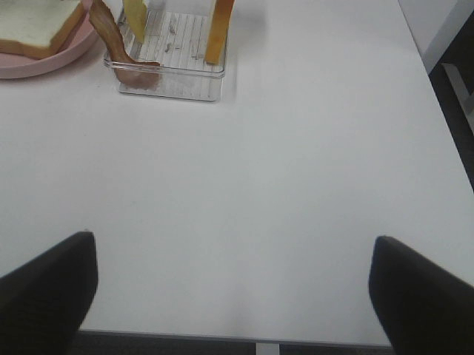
(1) What distance lies between the plate at (15, 66) and the tips of the gripper? In meters, please.
Solution: I'd put it at 0.402 m.
